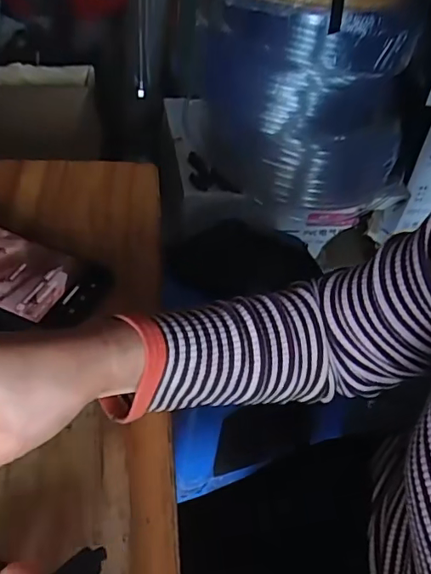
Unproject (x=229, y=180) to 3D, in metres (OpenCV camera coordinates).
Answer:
(0.026, -0.185, 0.971)

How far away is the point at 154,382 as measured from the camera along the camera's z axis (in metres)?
0.294

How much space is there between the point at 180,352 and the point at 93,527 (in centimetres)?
11.2

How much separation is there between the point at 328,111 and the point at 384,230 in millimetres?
314

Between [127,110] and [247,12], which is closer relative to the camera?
[247,12]

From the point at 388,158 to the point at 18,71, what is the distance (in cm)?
76.8

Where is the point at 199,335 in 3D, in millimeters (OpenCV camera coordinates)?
(-10, 30, 313)

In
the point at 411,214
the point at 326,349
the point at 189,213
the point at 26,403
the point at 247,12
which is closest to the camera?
the point at 26,403

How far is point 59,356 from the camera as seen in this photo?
255 millimetres

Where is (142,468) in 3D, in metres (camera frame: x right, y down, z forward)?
(-0.045, 0.113, 0.317)

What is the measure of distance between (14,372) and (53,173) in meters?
0.320

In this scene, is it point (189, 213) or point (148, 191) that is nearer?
point (148, 191)

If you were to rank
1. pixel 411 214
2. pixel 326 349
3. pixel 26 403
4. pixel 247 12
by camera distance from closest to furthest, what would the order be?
pixel 26 403
pixel 326 349
pixel 247 12
pixel 411 214

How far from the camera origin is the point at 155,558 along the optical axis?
0.277m

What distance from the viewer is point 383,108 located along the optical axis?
3.081ft

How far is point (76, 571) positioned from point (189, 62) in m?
1.084

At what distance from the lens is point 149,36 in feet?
3.818

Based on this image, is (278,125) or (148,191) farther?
(278,125)

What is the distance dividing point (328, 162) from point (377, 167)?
108 mm

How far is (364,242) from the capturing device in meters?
1.106

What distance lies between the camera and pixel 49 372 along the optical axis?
9.80 inches

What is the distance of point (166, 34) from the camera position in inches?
45.77

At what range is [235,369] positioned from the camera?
331 mm
